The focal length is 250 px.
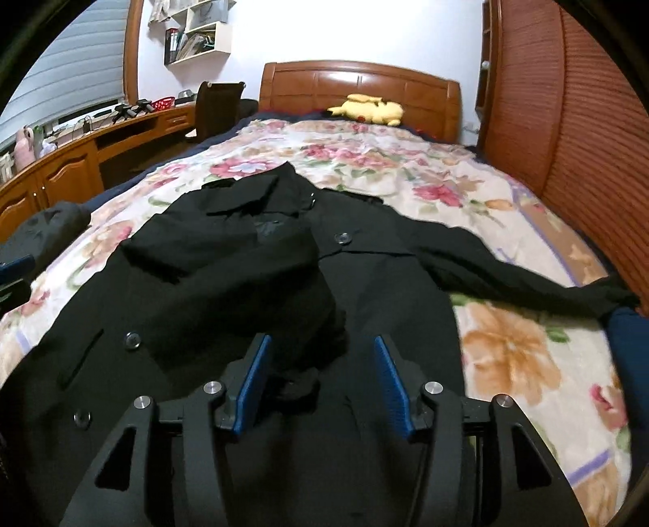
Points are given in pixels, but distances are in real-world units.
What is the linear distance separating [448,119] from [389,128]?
48.2 cm

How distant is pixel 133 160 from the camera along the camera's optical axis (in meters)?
1.087

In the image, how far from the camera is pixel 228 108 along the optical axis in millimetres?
1237

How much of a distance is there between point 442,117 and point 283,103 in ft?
3.514

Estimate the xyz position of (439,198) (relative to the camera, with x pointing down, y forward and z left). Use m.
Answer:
(-0.193, 0.548, -0.282)

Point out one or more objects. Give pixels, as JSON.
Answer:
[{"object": "desk", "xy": [81, 158]}]

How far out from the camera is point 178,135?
136.5cm

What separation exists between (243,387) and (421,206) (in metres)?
0.537

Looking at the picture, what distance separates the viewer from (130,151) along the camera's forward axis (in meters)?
1.033

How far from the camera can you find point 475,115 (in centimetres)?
127.2

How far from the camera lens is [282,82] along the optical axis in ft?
4.347

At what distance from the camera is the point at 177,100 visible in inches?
57.80

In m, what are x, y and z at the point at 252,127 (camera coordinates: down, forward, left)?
(-0.919, 1.302, 0.434)

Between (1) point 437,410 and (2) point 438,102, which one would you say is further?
(2) point 438,102

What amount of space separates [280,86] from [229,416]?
1.875 metres

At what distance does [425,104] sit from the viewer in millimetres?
1269

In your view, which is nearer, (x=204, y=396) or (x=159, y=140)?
(x=204, y=396)

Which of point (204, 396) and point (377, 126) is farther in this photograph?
point (377, 126)
